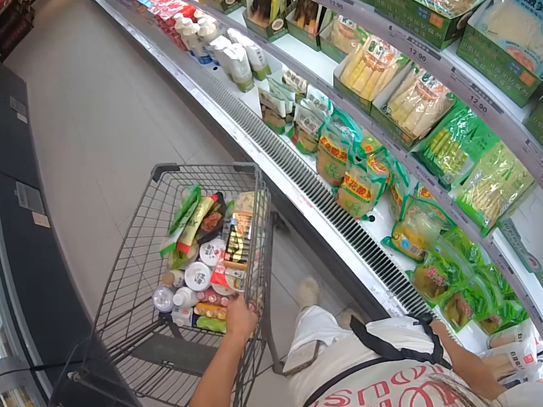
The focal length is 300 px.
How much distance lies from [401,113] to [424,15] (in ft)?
1.146

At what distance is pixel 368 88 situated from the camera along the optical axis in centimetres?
66.7

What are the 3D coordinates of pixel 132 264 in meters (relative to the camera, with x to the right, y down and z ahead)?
(-0.440, 0.188, 0.845)

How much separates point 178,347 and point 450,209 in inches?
33.57

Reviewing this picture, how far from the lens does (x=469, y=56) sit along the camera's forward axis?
326mm

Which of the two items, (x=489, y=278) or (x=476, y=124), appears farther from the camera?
(x=489, y=278)

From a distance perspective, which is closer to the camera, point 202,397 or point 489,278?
point 202,397

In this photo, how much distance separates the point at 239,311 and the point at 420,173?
0.532 metres

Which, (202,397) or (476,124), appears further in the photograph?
(476,124)

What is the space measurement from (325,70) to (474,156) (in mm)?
467

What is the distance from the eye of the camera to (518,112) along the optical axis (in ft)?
0.989

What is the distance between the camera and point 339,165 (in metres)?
0.949

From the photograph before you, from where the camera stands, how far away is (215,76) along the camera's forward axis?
1.270 metres

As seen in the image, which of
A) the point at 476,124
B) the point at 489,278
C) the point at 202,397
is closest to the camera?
the point at 202,397

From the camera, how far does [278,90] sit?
101.4 cm

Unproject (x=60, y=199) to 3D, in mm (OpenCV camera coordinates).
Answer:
(-1725, -65, 1966)

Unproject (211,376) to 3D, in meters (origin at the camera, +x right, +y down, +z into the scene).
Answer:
(-0.110, 0.312, 0.459)

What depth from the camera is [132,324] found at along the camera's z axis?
0.863 meters

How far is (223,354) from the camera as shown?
522 mm

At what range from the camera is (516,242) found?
19.00 inches

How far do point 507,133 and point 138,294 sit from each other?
1069 millimetres

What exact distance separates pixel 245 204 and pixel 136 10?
172.6cm

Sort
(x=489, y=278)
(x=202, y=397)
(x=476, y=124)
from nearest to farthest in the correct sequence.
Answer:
(x=202, y=397)
(x=476, y=124)
(x=489, y=278)
